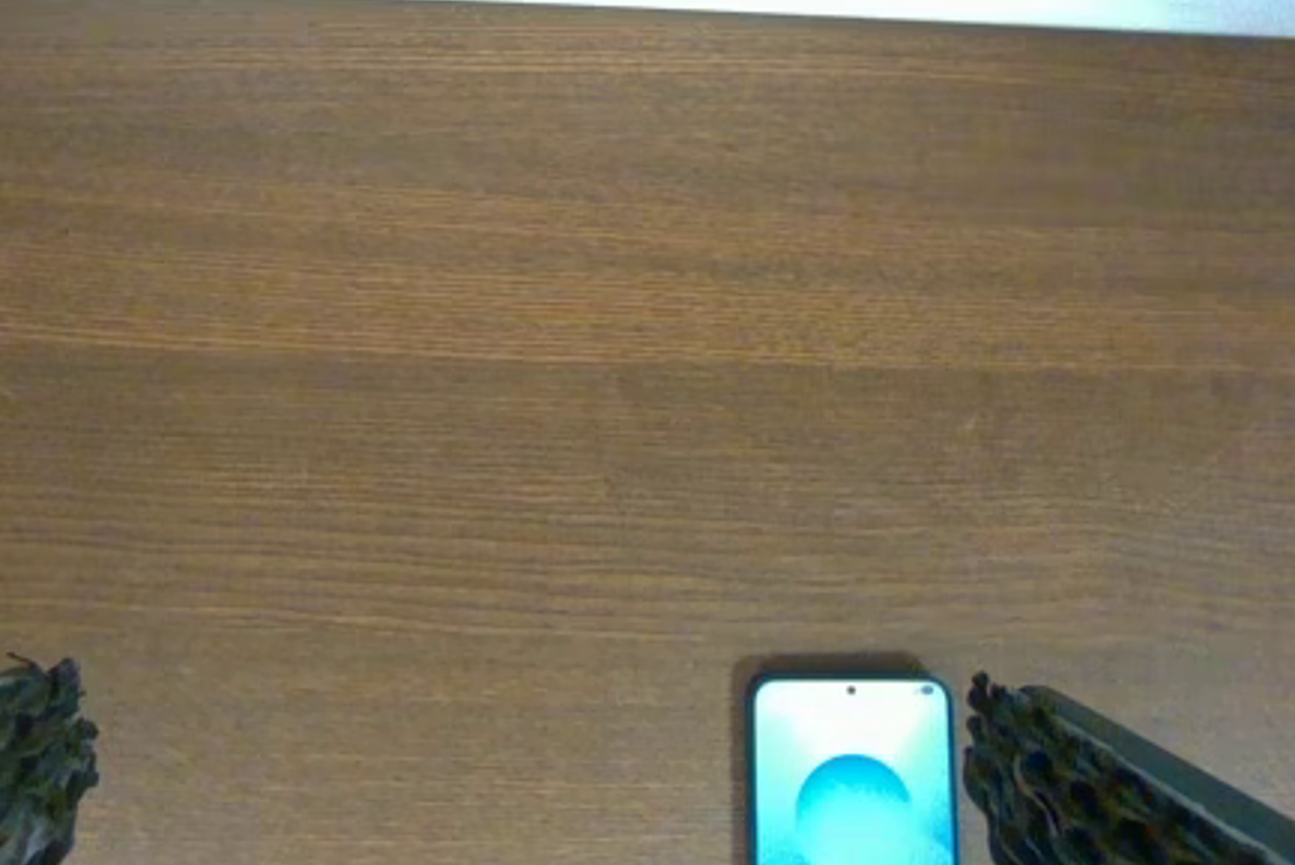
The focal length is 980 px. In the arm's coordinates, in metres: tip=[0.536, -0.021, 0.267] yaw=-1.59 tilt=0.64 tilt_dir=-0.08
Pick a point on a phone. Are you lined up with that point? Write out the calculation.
Phone: pixel (850, 800)
Spot straight below the gripper: (506, 605)
Offset right in the image ≈ 0.126 m
Offset up in the image ≈ -0.068 m
Image right, in the arm's axes = (cos(yaw), sin(yaw)) = (cos(-1.59), sin(-1.59)) = (-0.019, -1.000)
Image up, in the arm's axes = (-sin(yaw), cos(yaw)) = (1.000, -0.019)
Move = offset right × image right + offset up × image up = 0.126 × (-0.019, -1.000) + (-0.068) × (1.000, -0.019) = (-0.070, -0.125) m
Target = tip + move = (0.536, -0.021) + (-0.070, -0.125) = (0.466, -0.146) m
Length of the move = √((-0.070)² + (-0.125)²) = 0.143 m
Lined up (within 0.02 m)? 0.143 ≥ 0.02, so no
